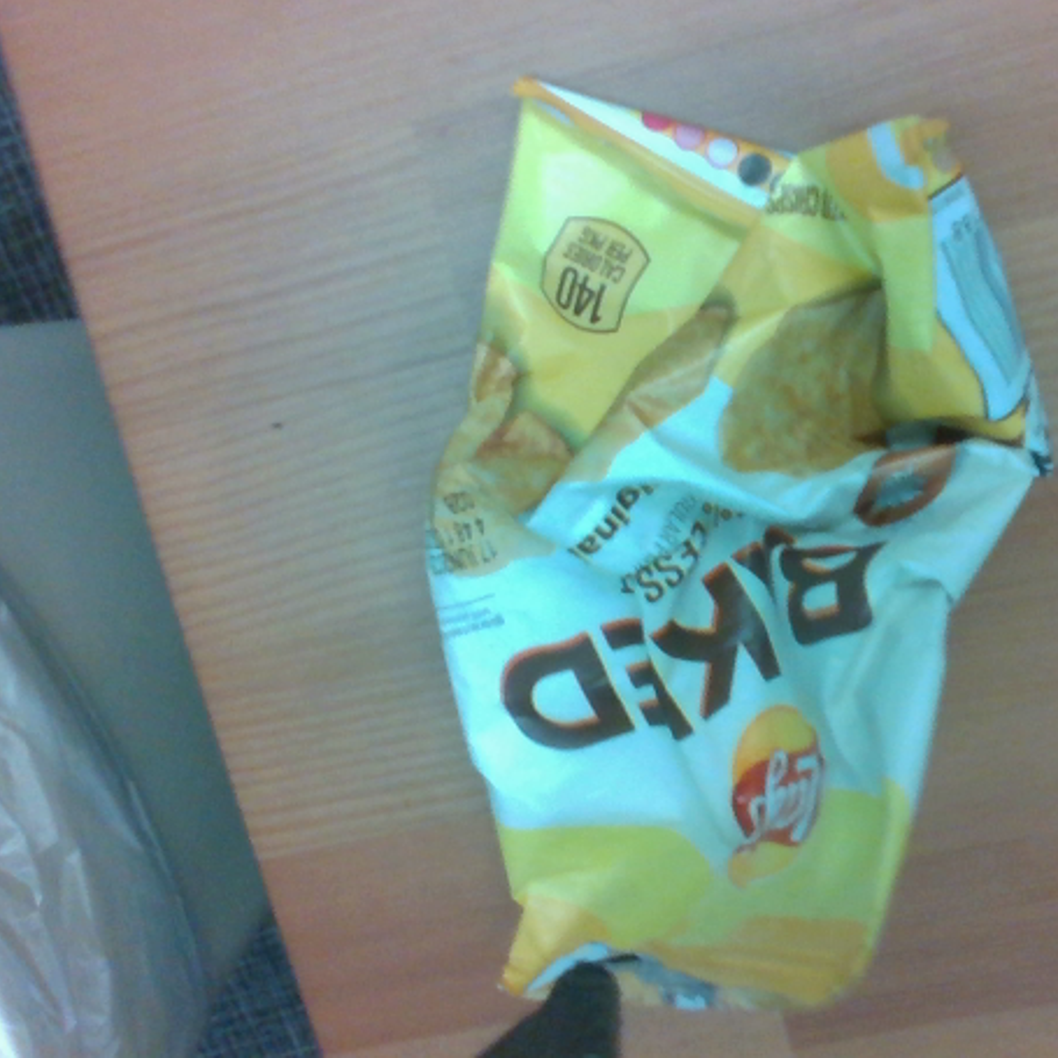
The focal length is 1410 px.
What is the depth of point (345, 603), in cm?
26.7
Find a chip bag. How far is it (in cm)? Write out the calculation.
Position in the image: (752, 440)
Endpoints: (690, 1002), (771, 150)
Apparent size = √((771 − 690)² + (1002 − 150)²) = 856 px
Physical size ≈ 14.1 cm
Distance = focal length × physical size ÷ apparent size = 1410 × 14.1 ÷ 856 = 23.2 cm
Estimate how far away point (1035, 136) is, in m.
0.241
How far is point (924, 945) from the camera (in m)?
0.269
